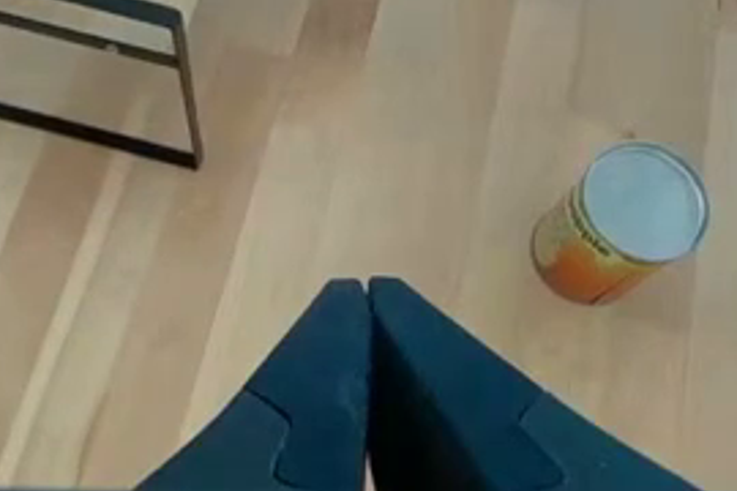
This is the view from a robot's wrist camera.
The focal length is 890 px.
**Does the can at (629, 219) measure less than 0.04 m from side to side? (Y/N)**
N

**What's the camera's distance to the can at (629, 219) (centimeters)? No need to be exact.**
47

